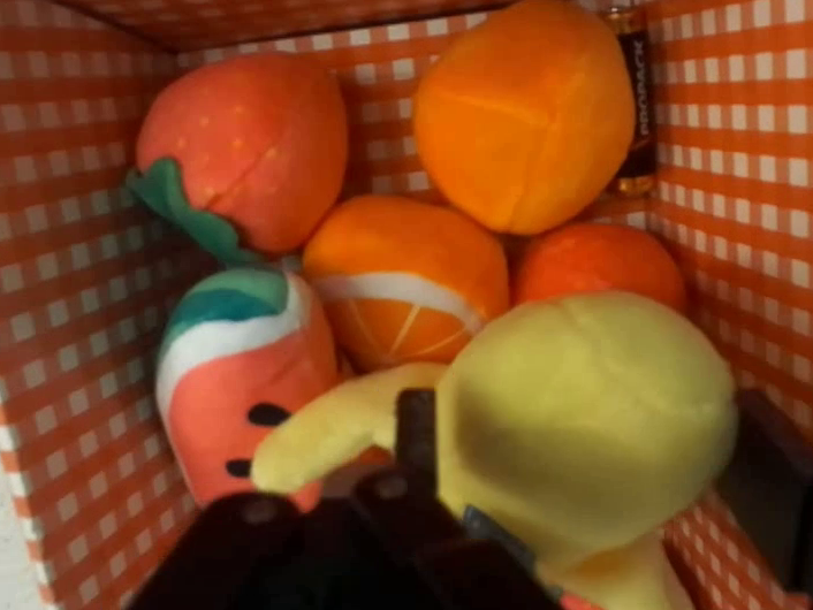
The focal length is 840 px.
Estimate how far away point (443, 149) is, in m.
0.207
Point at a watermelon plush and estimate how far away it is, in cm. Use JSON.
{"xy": [244, 372], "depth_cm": 18.7}
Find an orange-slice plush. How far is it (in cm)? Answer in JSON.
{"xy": [409, 268], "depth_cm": 20.7}
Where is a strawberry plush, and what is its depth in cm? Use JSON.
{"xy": [259, 147], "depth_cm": 19.5}
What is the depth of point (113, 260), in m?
0.206
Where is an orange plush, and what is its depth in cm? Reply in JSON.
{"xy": [524, 113], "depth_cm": 19.6}
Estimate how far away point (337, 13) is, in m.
0.215
